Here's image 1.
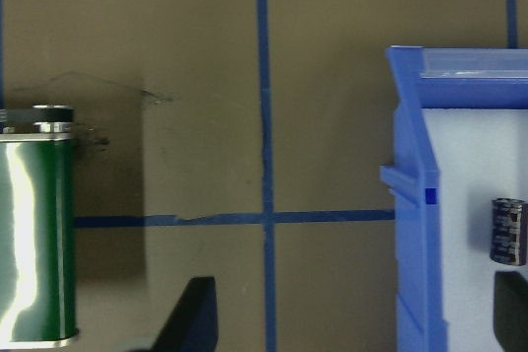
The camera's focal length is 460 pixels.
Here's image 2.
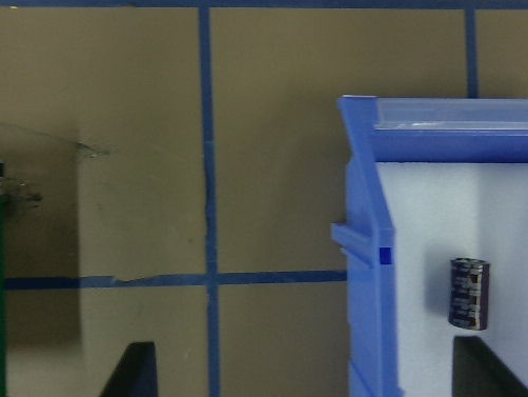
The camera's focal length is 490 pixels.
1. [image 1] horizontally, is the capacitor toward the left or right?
Right.
